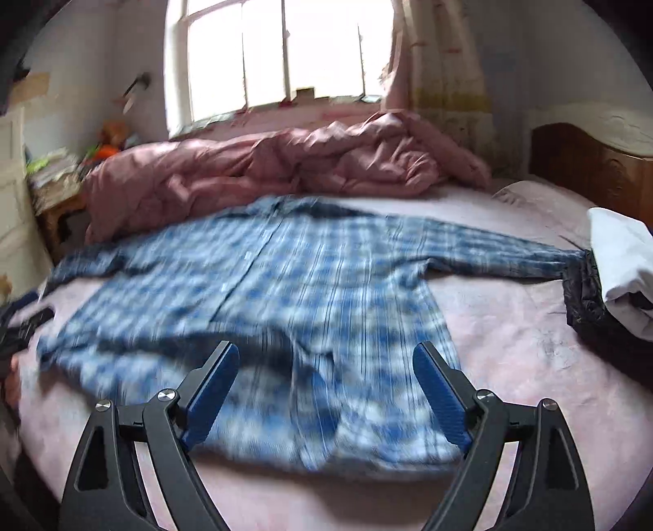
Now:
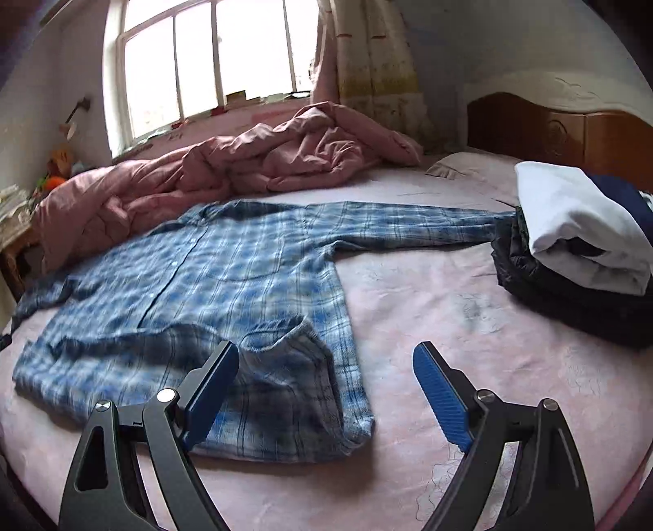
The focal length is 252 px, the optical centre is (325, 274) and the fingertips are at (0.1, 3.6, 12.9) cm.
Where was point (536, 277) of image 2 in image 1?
[601, 321]
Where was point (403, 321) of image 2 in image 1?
[494, 350]
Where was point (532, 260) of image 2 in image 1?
[599, 306]
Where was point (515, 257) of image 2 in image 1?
[586, 301]
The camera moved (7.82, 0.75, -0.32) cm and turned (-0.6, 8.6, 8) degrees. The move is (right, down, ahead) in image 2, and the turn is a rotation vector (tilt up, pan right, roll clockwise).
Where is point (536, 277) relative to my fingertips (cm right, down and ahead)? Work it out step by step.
Match in image 1: (601, 321)
Lens distortion: too large to triangulate
Depth by eye ≈ 20.6 cm
Right of the camera ≈ 23.5 cm
Down from the camera ≈ 0.2 cm
Offset = (right, down, depth) − fingertips = (23.5, 0.2, 20.6) − (0.1, 3.6, 12.9) = (23.4, -3.4, 7.7) cm
If I closed now, would that point be between the fingertips? no
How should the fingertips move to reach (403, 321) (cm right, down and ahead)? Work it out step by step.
Match in image 1: (494, 350)
Lens distortion: too large to triangulate
Depth by eye ≈ 24.6 cm
Right of the camera ≈ 8.0 cm
Down from the camera ≈ 4.7 cm
Offset = (right, down, depth) − fingertips = (8.0, 4.7, 24.6) − (0.1, 3.6, 12.9) = (7.9, 1.1, 11.7) cm
If I closed now, would that point be between the fingertips? no
